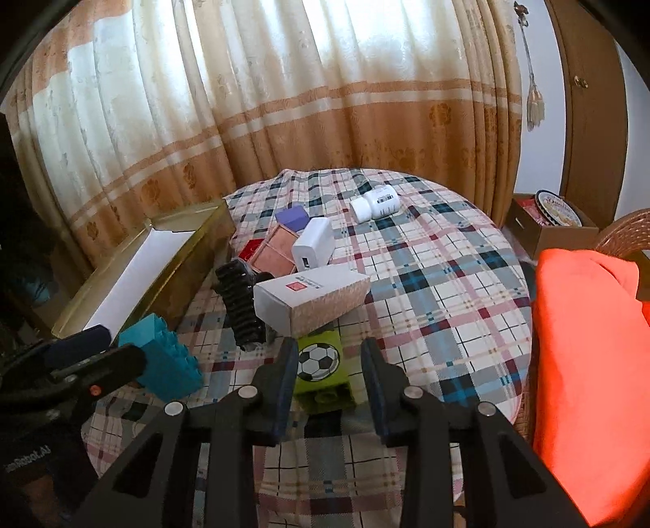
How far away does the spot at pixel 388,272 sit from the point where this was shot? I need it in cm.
21.6
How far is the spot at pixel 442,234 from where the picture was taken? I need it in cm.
23.3
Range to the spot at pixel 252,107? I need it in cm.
51.0
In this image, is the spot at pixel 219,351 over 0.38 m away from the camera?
No.
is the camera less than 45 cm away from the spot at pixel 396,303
Yes.
